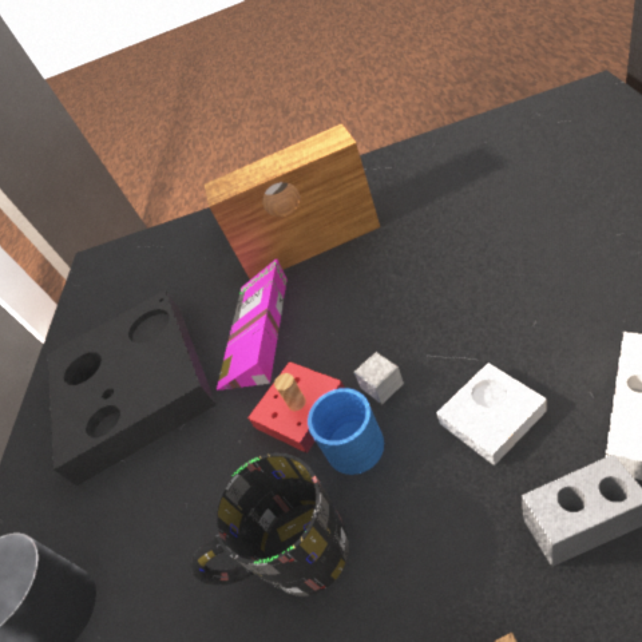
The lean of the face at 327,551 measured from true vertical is 3 degrees.
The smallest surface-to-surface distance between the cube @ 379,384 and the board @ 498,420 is 5.1 cm.
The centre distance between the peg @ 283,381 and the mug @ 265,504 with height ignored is 12.0 cm.
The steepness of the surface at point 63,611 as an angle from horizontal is 87 degrees.
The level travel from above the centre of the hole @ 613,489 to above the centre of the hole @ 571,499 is 2.6 cm.
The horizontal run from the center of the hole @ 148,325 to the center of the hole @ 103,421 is 11.9 cm.
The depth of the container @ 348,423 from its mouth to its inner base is 4.5 cm.
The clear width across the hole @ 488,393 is 2.7 cm.
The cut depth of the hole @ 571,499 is 3.1 cm.
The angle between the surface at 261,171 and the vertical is 90 degrees.
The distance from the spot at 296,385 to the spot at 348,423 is 5.6 cm.
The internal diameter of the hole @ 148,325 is 4.9 cm.
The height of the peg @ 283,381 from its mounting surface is 3.3 cm.
